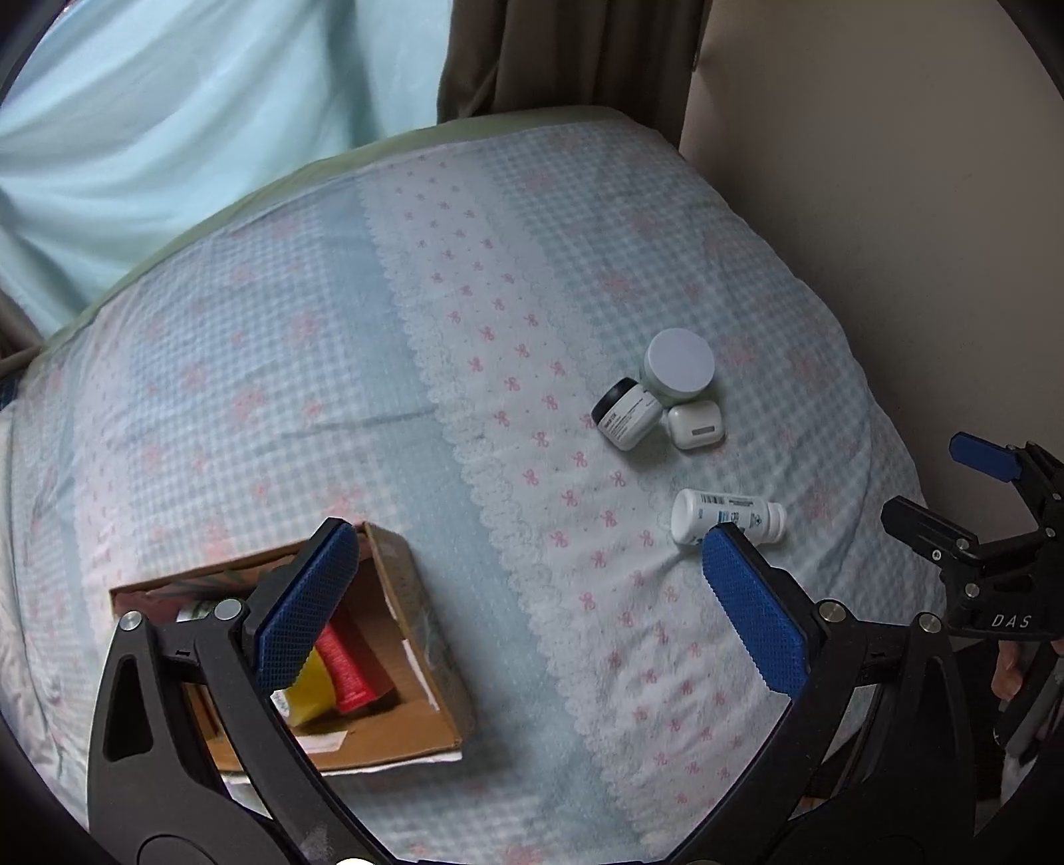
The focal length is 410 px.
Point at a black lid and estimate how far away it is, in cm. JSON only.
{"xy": [622, 386], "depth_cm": 34.9}
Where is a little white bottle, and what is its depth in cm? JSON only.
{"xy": [696, 512], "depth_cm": 31.2}
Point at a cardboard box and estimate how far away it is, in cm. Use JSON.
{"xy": [426, 722], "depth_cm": 22.3}
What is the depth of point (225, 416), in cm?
36.2
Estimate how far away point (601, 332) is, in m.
0.421
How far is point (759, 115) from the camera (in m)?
0.518
